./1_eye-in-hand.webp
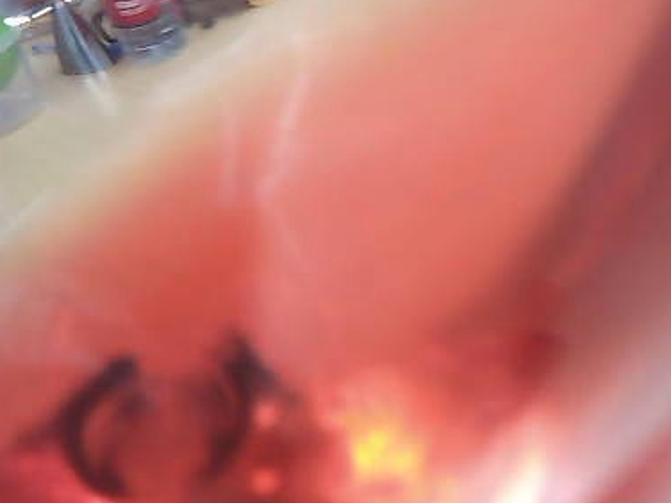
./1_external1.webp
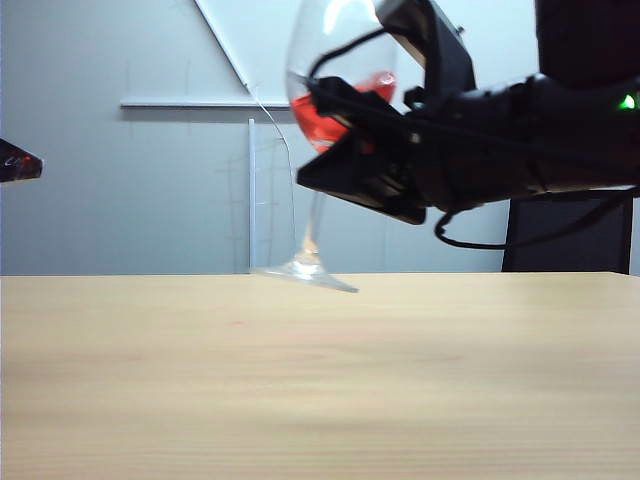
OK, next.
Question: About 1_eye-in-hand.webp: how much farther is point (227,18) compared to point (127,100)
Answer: Relative to point (127,100), point (227,18) is further back by 155 mm.

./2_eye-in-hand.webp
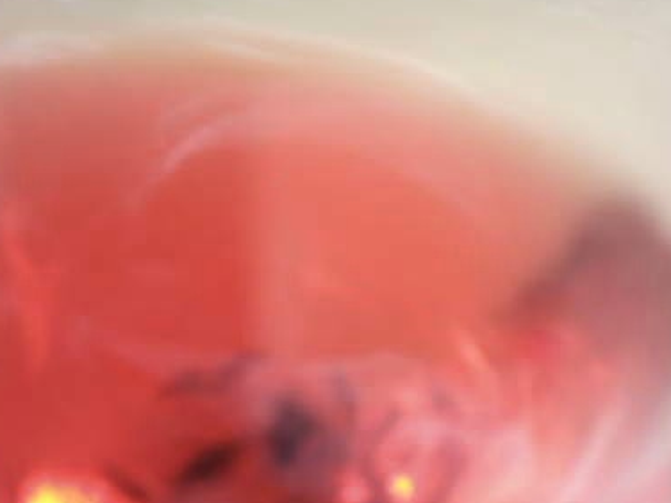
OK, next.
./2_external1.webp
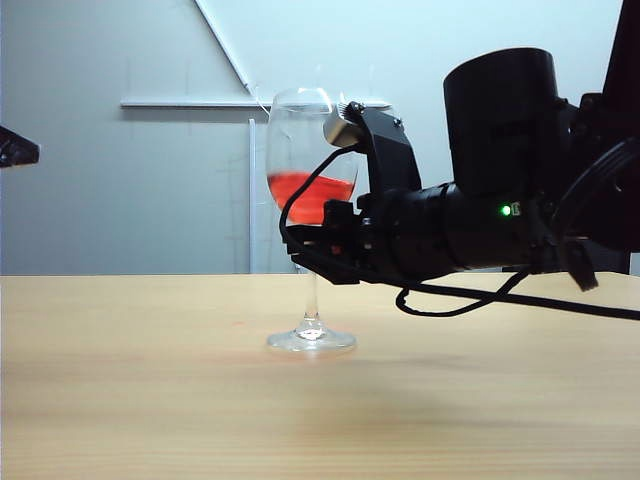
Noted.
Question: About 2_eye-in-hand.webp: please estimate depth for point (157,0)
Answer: Point (157,0) lies at roughly 510 mm from the camera.

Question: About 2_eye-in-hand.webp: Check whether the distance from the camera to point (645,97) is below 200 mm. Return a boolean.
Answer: false

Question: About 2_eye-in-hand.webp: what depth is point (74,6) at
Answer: The z-distance from the camera to point (74,6) is 513 mm.

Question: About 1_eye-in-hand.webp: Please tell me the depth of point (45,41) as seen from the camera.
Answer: Measured from the camera, point (45,41) is 883 mm away.

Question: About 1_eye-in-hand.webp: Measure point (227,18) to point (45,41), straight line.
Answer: The segment joining point (227,18) and point (45,41) has a length of 197 mm.

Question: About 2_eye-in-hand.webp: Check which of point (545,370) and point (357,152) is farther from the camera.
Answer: Of point (545,370) and point (357,152), the camera is farther from point (357,152).

